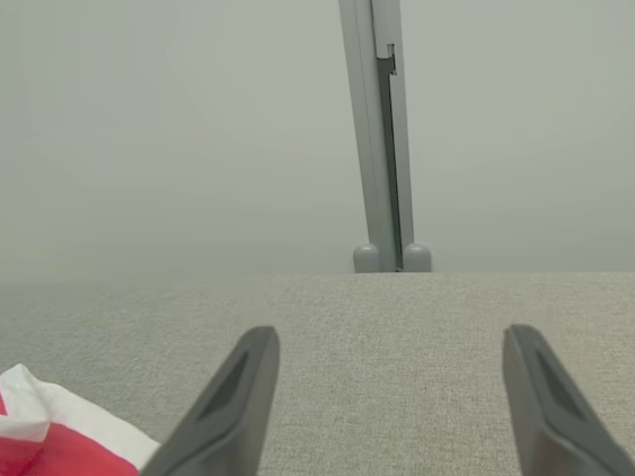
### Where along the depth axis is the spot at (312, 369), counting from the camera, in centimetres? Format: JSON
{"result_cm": 34.7}

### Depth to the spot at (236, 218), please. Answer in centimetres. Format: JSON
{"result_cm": 84.0}

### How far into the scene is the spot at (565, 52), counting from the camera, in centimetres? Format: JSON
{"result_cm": 62.8}

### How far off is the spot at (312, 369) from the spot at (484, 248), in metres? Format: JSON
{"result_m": 0.483}

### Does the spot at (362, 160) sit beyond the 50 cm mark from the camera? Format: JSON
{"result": true}

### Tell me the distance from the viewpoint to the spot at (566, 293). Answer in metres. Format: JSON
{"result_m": 0.399}

